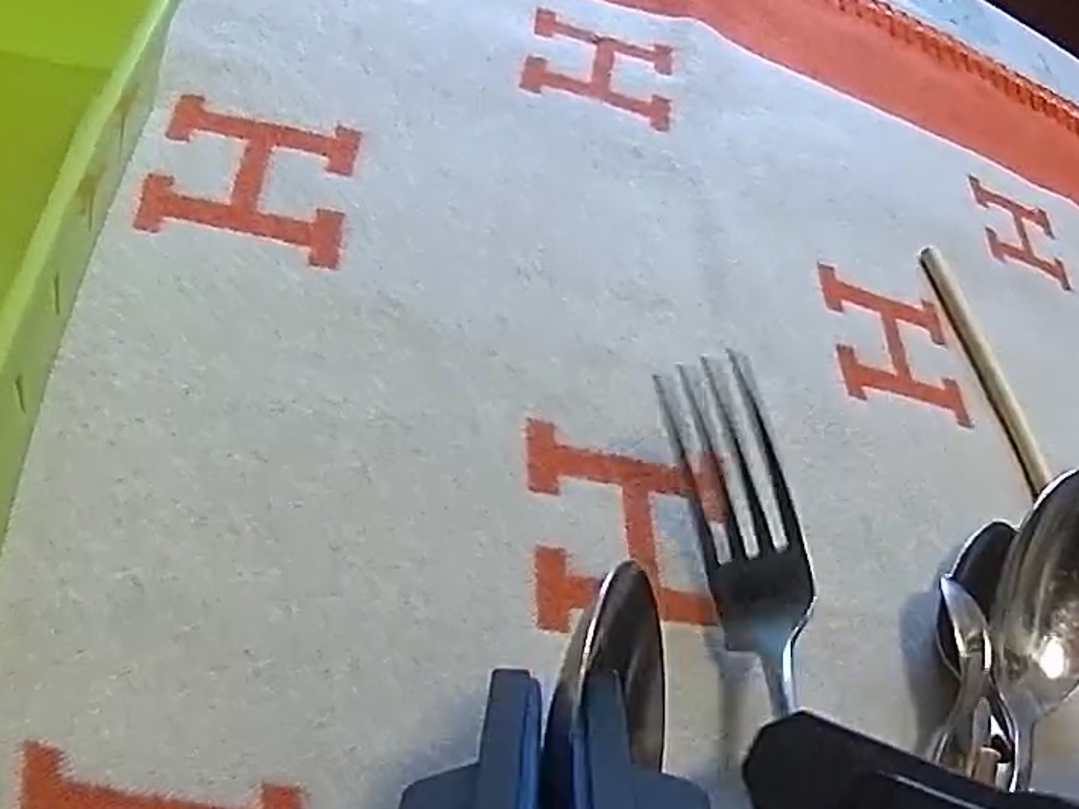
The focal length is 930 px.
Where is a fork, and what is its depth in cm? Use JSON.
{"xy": [764, 591], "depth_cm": 18.1}
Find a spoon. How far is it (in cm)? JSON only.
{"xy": [1058, 591], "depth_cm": 19.9}
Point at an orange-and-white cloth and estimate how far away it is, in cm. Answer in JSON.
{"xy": [486, 138], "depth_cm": 22.9}
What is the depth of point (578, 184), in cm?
23.3
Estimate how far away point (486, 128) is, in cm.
23.1
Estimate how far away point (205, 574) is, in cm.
15.1
